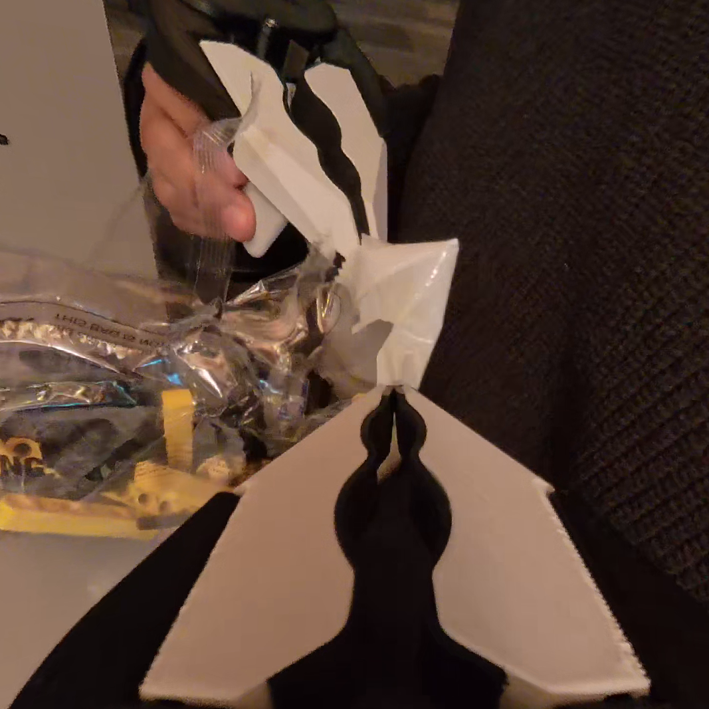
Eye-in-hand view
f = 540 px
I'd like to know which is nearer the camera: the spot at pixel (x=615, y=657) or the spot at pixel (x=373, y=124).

spot at pixel (x=615, y=657)

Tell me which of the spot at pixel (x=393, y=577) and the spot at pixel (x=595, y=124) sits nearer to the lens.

spot at pixel (x=595, y=124)

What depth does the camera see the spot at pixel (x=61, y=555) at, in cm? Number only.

21.3

